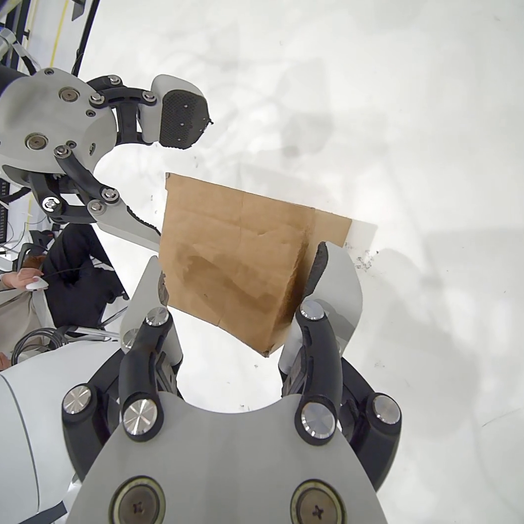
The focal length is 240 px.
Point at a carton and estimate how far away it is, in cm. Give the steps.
Location: (232, 258)
Endpoints: (227, 332), (261, 196)
Apparent size = √((261 − 227)² + (332 − 196)²) = 140 px
Real size ≈ 7.6 cm
Distance = focal length × real size / apparent size = 240 × 7.6 / 140 = 13.0 cm
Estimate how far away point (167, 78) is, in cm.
15.8
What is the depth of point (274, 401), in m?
0.221
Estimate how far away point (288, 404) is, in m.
0.062
